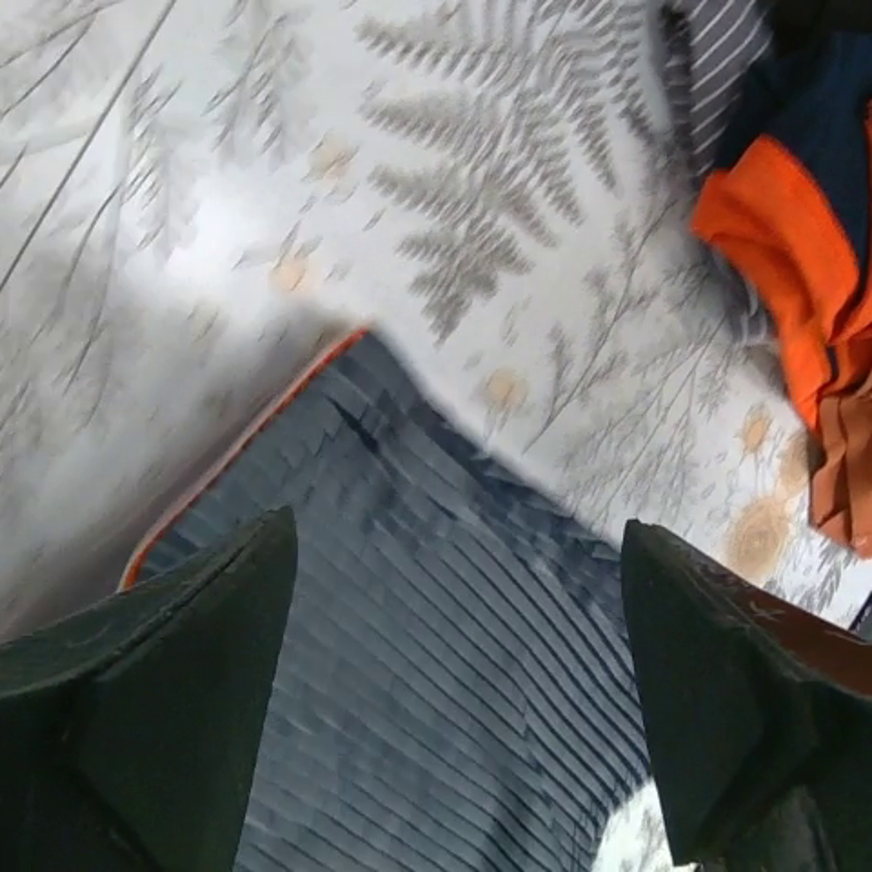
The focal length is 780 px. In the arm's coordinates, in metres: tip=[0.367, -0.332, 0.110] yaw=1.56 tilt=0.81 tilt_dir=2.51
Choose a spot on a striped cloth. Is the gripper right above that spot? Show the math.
Striped cloth: pixel (455, 736)
Where the gripper would land: (302, 446)
Offset right in the image ≈ 0.052 m
Offset up in the image ≈ -0.113 m
Image right, in the arm's axes = (cos(yaw), sin(yaw)) = (cos(1.56), sin(1.56)) = (0.011, 1.000)
Image up, in the arm's axes = (-sin(yaw), cos(yaw)) = (-1.000, 0.011)
Move = offset right × image right + offset up × image up = 0.052 × (0.011, 1.000) + (-0.113) × (-1.000, 0.011) = (0.114, 0.051) m
Target = tip + move = (0.367, -0.332) + (0.114, 0.051) = (0.481, -0.281) m
Distance to move = √(0.114² + 0.051²) = 0.125 m
Lined up (within 0.02 m)? 0.125 ≥ 0.02, so no
